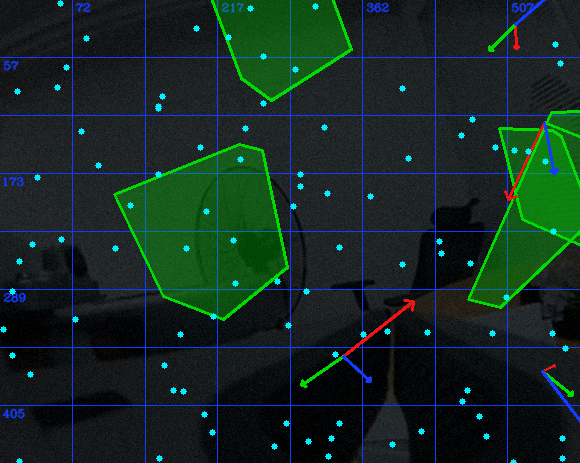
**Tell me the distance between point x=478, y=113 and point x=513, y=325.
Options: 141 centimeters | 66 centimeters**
141 centimeters

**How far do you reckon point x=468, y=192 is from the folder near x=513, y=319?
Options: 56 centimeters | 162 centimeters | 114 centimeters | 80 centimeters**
162 centimeters

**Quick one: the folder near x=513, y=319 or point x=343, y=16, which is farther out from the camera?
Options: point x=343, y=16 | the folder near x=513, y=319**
point x=343, y=16

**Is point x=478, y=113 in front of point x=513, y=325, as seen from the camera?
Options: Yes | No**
No

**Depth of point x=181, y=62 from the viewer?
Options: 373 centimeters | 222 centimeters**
222 centimeters

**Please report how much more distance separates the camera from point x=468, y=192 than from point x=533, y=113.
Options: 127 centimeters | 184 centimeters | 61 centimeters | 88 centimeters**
88 centimeters

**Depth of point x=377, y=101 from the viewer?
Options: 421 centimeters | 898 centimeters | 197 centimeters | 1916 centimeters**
197 centimeters

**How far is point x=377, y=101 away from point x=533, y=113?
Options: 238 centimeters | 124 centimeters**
124 centimeters

